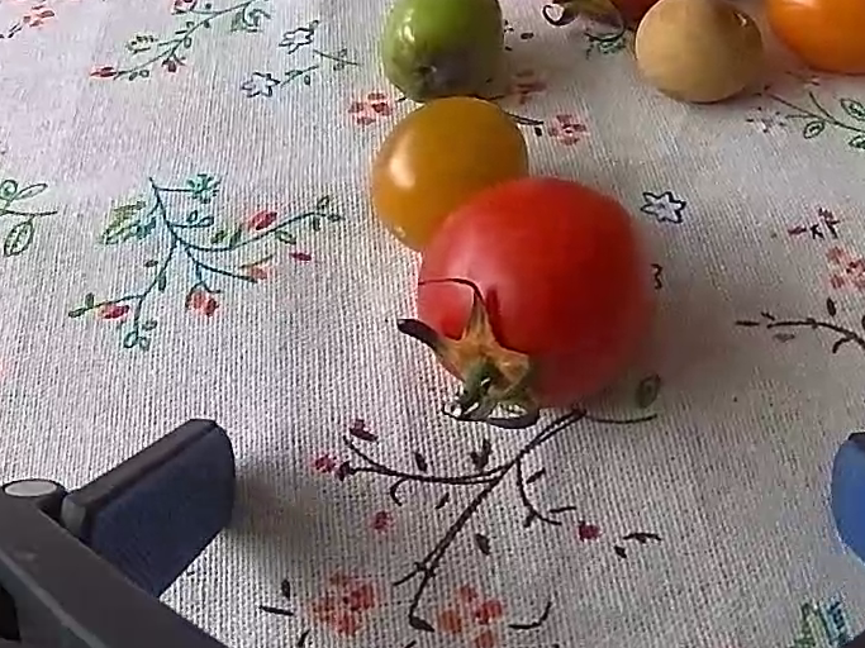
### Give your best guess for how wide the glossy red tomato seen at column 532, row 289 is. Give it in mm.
39 mm.

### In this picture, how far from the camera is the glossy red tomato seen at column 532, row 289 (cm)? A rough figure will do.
14 cm.

